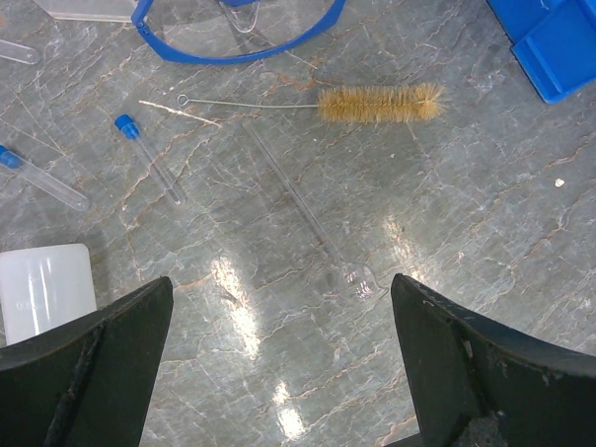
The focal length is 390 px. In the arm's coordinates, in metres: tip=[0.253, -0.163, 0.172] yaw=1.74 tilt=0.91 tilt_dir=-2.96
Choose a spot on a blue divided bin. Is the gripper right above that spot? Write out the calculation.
Blue divided bin: pixel (551, 32)
Spot straight below the gripper: (287, 267)
Error right in the image ≈ 0.188 m
Error up in the image ≈ 0.166 m
Image right, in the arm's axes = (cos(yaw), sin(yaw)) = (cos(1.74), sin(1.74)) = (-0.168, 0.986)
Image up, in the arm's axes = (-sin(yaw), cos(yaw)) = (-0.986, -0.168)
Move = error right · image right + error up · image up = 0.188 · (-0.168, 0.986) + 0.166 · (-0.986, -0.168) = (-0.195, 0.157) m
New position = tip + move = (0.253, -0.163) + (-0.195, 0.157) = (0.058, -0.006) m
Distance to move = √((-0.195)² + 0.157²) = 0.250 m
Lined up (within 0.02 m)? 0.250 ≥ 0.02, so no
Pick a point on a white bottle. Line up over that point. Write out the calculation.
White bottle: pixel (46, 286)
Spot straight below the gripper: (287, 267)
Error right in the image ≈ -0.167 m
Error up in the image ≈ -0.010 m
Image right, in the arm's axes = (cos(yaw), sin(yaw)) = (cos(1.74), sin(1.74)) = (-0.168, 0.986)
Image up, in the arm's axes = (-sin(yaw), cos(yaw)) = (-0.986, -0.168)
Move = error right · image right + error up · image up = -0.167 · (-0.168, 0.986) + (-0.010) · (-0.986, -0.168) = (0.038, -0.163) m
New position = tip + move = (0.253, -0.163) + (0.038, -0.163) = (0.291, -0.326) m
Distance to move = √(0.038² + (-0.163)²) = 0.167 m
Lined up already (within 0.02 m)? 0.167 ≥ 0.02, so no
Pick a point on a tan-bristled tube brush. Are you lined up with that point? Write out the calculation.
Tan-bristled tube brush: pixel (377, 104)
Spot straight below the gripper: (287, 267)
Error right in the image ≈ 0.070 m
Error up in the image ≈ 0.123 m
Image right, in the arm's axes = (cos(yaw), sin(yaw)) = (cos(1.74), sin(1.74)) = (-0.168, 0.986)
Image up, in the arm's axes = (-sin(yaw), cos(yaw)) = (-0.986, -0.168)
Move = error right · image right + error up · image up = 0.070 · (-0.168, 0.986) + 0.123 · (-0.986, -0.168) = (-0.133, 0.048) m
New position = tip + move = (0.253, -0.163) + (-0.133, 0.048) = (0.120, -0.115) m
Distance to move = √((-0.133)² + 0.048²) = 0.141 m
Lined up (within 0.02 m)? 0.141 ≥ 0.02, so no
